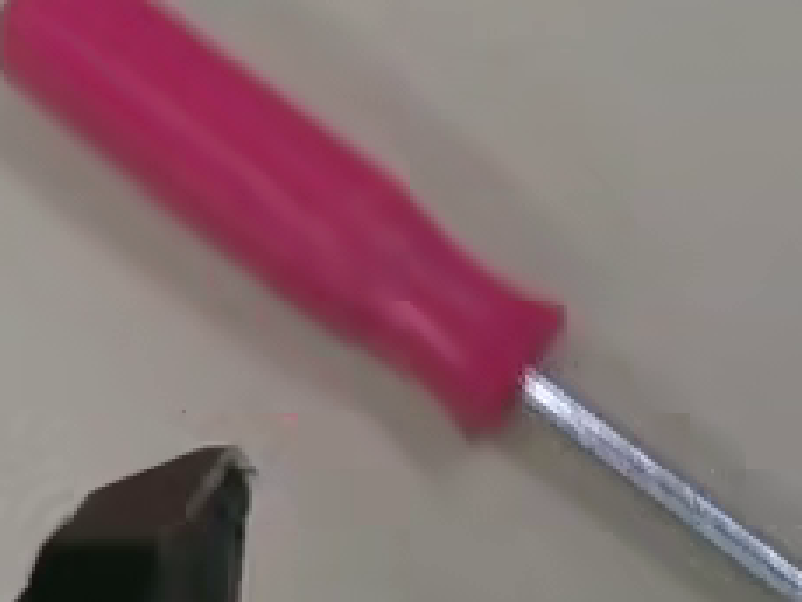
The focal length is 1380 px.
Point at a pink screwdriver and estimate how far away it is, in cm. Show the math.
Location: (271, 197)
Edges: (389, 358), (467, 254)
Apparent span = sqrt((467 - 389)^2 + (358 - 254)^2) = 130 px
Physical span: about 1.6 cm
Distance from the camera = focal length * physical span / apparent span = 1380 * 1.6 / 130 = 17.0 cm
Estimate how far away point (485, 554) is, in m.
0.18
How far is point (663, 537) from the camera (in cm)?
17.6
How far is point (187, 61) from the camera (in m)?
0.17
